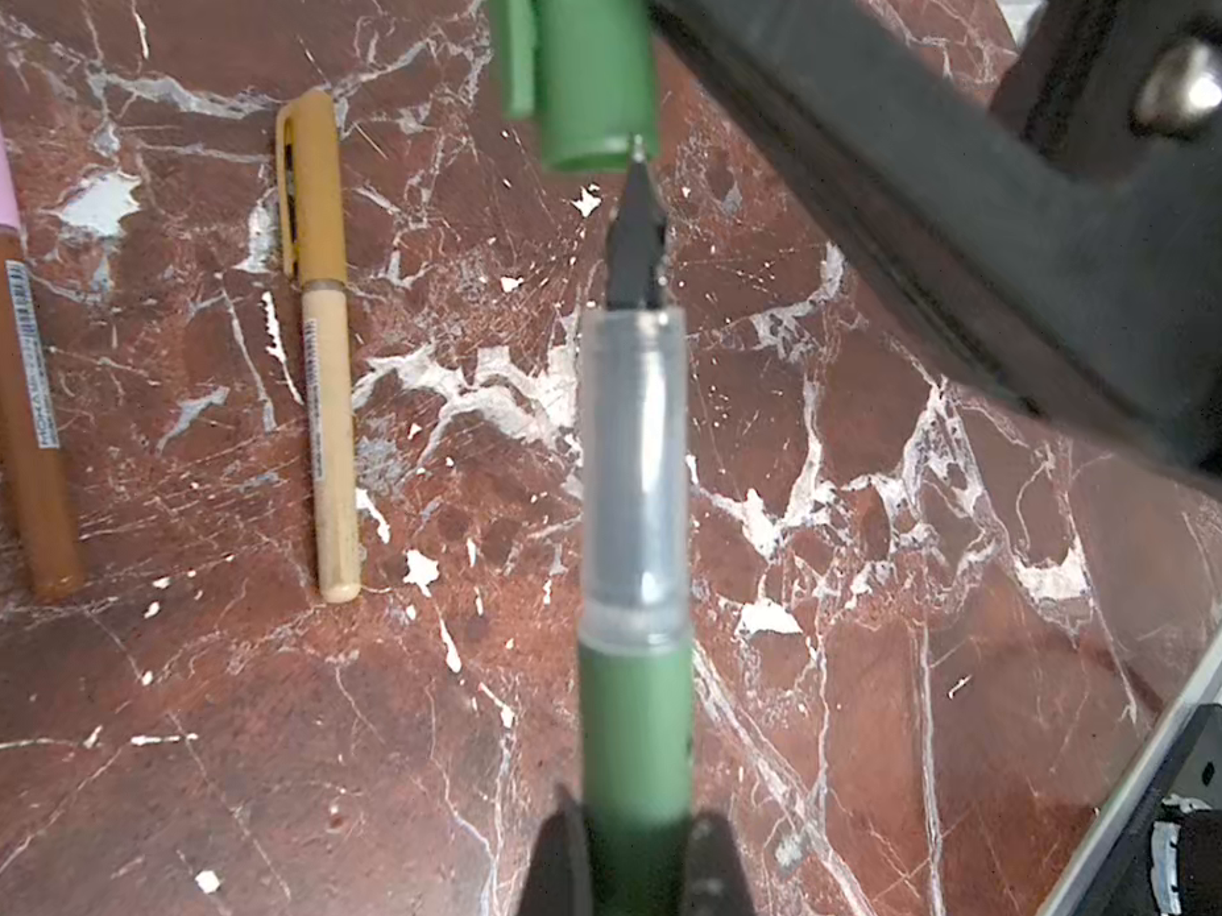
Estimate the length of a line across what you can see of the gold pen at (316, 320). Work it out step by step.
Real span ≈ 13.8 cm
Edge pixels: (304, 94), (333, 601)
Span in pixels = √((333 − 304)² + (601 − 94)²) = 508 px
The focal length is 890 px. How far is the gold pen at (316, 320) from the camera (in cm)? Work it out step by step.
Depth = focal length × real span / span in pixels = 890 × 13.8 / 508 = 24.2 cm
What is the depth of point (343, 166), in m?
0.28
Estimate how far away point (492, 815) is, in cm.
24.4
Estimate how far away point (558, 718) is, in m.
0.26
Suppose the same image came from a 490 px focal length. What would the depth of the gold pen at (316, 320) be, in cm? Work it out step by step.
Depth = focal length × real span / span in pixels = 490 × 13.8 / 508 = 13.3 cm
